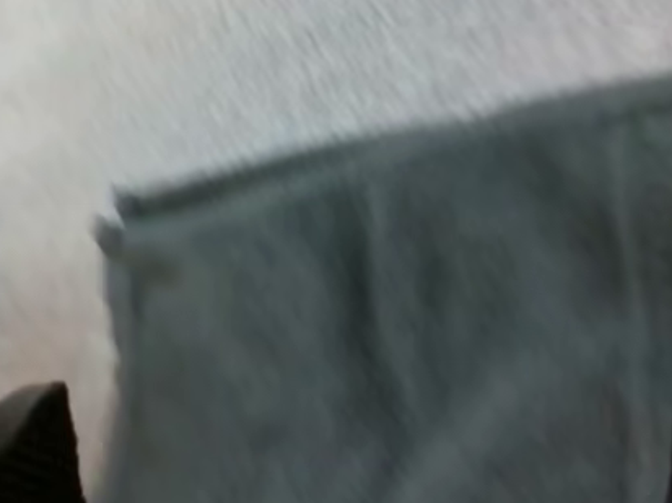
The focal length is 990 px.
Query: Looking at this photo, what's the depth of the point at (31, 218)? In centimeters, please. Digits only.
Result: 42
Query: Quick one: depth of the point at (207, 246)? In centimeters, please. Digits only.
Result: 35
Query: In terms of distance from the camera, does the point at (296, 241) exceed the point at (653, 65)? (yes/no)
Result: Yes.
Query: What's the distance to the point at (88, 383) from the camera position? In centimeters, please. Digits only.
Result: 39
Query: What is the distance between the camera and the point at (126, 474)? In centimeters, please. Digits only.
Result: 37
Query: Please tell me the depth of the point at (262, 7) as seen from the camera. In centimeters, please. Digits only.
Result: 34
